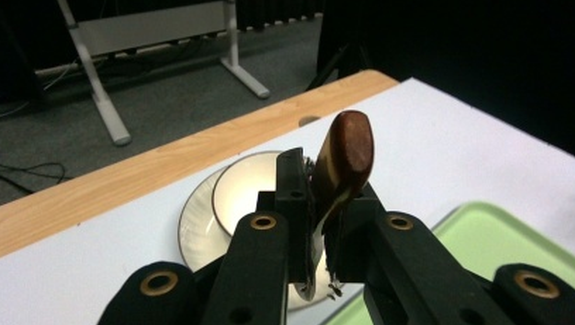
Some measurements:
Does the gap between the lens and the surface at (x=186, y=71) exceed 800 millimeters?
yes
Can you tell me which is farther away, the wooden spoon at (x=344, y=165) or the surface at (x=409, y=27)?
the surface at (x=409, y=27)
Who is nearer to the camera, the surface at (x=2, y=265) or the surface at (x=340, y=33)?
the surface at (x=2, y=265)
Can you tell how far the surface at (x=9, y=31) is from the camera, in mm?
around 1119 millimeters
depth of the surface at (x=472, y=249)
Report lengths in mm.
around 326 millimeters
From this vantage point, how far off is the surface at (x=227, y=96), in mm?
around 1670 millimeters
